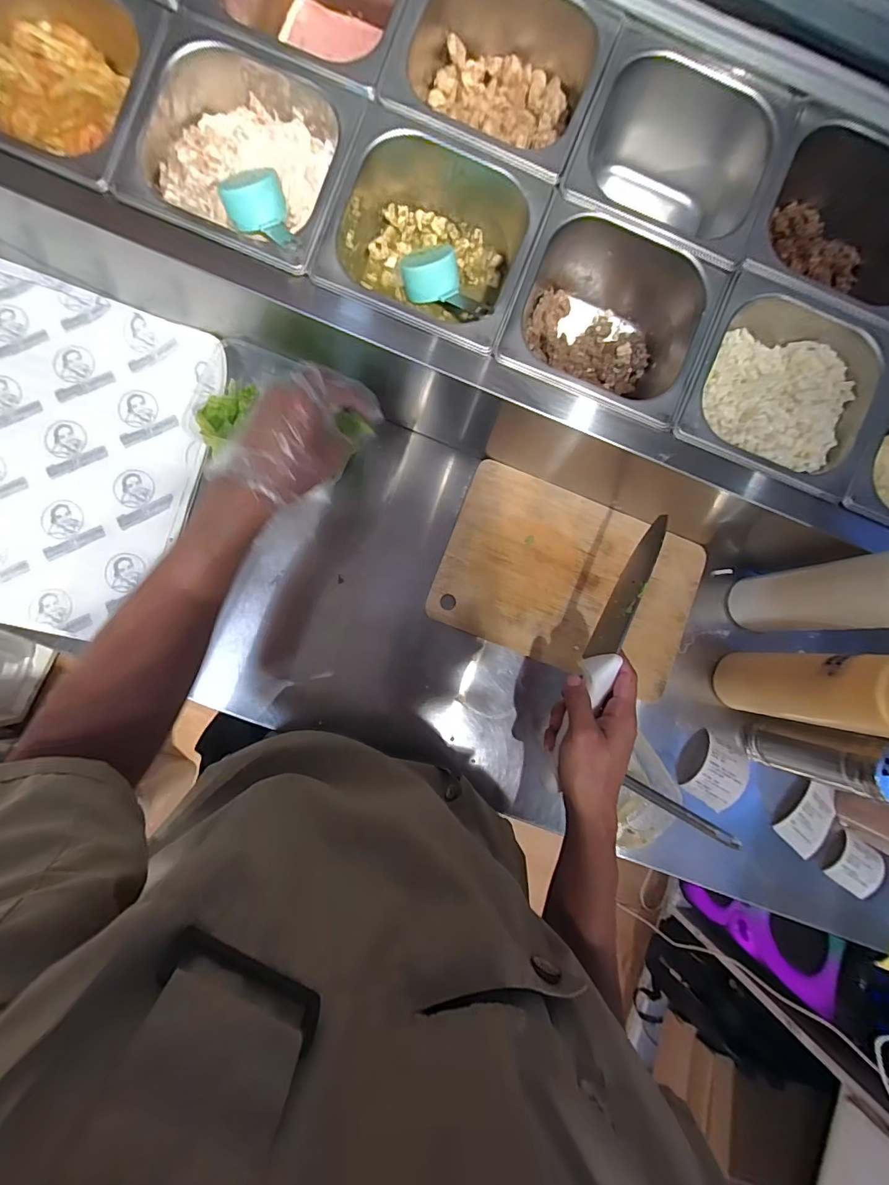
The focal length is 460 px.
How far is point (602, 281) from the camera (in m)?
0.406
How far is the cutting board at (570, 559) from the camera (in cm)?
54.9
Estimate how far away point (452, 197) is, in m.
0.396
